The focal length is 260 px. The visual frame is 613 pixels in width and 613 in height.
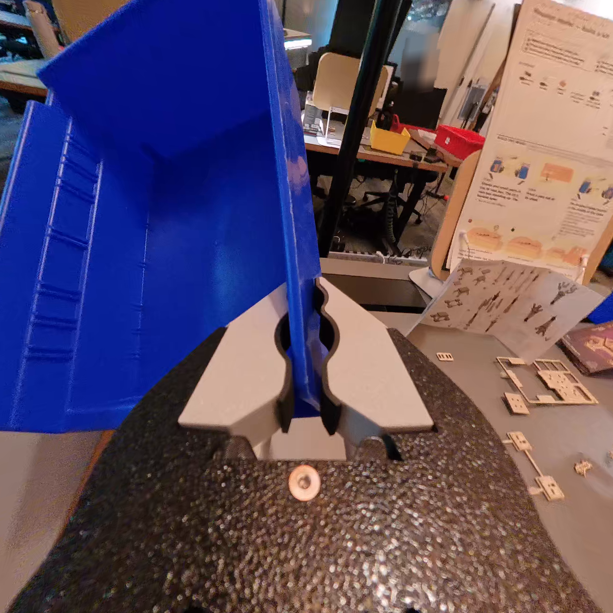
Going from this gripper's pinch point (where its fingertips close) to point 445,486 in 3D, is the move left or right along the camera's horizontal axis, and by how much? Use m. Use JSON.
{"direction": "right", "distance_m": 0.028}

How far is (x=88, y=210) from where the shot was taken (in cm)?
22.4

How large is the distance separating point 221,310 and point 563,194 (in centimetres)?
62.7

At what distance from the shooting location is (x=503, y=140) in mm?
436

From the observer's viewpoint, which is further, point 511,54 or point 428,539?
point 511,54

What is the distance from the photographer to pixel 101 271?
0.224 m

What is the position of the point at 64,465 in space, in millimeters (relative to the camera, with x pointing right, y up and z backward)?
(-246, -162, -261)

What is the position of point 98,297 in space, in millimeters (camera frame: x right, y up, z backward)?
(-176, 8, -218)

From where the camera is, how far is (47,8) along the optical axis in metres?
2.642

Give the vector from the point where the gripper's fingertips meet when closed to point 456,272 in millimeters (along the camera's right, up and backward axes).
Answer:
(254, 43, -283)

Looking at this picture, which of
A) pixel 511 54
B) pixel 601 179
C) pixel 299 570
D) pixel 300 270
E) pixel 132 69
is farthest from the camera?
pixel 601 179

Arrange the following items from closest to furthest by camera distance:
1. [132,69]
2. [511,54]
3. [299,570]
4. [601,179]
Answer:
1. [299,570]
2. [132,69]
3. [511,54]
4. [601,179]

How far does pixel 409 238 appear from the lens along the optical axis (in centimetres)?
240.4

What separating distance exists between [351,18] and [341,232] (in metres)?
1.318

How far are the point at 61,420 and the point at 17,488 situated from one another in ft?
0.493

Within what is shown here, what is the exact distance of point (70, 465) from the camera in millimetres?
263

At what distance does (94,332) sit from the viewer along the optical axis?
20.9 cm

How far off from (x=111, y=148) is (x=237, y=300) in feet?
0.676

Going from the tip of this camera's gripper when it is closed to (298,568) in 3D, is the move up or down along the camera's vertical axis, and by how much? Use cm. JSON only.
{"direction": "down", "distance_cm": 5.5}

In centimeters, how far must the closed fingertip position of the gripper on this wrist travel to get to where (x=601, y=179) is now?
65.2

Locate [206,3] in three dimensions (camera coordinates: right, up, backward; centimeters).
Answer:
(-7.2, 21.7, -18.5)

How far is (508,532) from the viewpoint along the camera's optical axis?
46 millimetres

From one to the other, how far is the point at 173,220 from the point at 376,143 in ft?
5.352

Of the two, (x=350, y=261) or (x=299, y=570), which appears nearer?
(x=299, y=570)

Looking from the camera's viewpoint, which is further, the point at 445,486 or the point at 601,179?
the point at 601,179

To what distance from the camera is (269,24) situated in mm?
142

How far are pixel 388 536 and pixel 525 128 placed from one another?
24.69 inches
